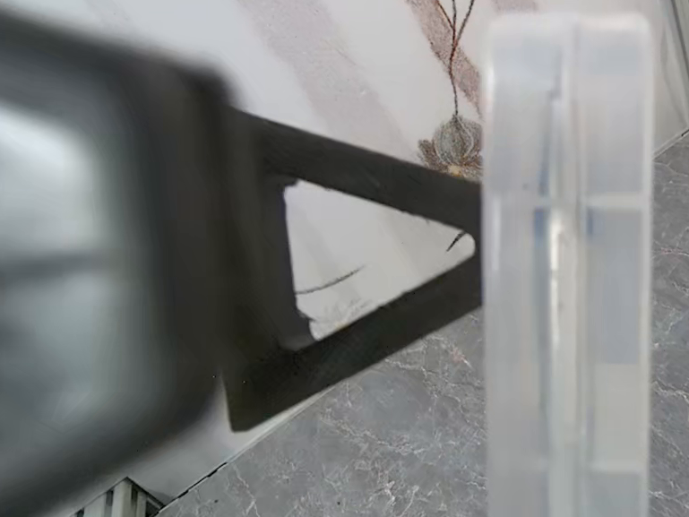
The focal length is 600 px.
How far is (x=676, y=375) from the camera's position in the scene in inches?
15.90

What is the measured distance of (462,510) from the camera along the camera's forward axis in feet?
1.444

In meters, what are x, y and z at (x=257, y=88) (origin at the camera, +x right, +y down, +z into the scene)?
(-0.065, -0.138, 0.593)

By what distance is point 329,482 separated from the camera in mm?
549

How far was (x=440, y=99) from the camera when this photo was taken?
0.616 metres

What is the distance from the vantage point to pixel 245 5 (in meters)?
0.565

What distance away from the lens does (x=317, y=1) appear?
56.9 cm

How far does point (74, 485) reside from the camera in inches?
3.11

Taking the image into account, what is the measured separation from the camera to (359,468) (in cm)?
53.8

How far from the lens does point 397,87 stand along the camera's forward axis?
60.8 cm
